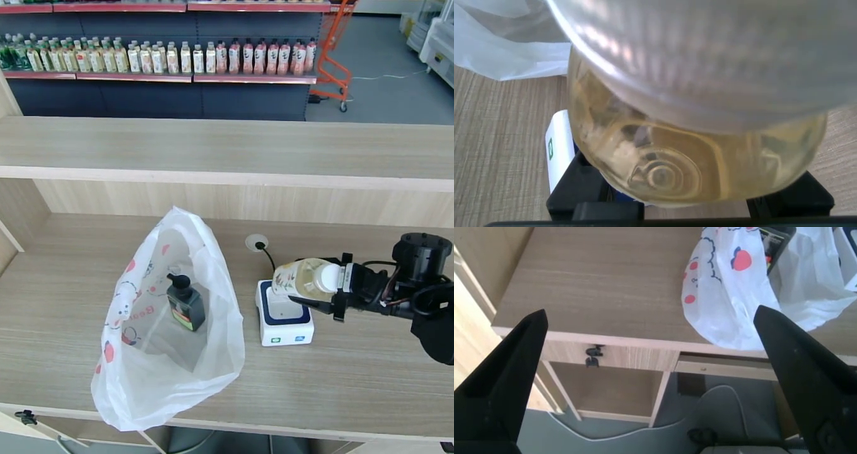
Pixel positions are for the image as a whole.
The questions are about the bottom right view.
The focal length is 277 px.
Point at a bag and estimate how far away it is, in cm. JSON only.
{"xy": [732, 275], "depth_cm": 35.9}
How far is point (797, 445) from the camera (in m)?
1.020
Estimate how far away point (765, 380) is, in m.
1.161
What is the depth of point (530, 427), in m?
1.069
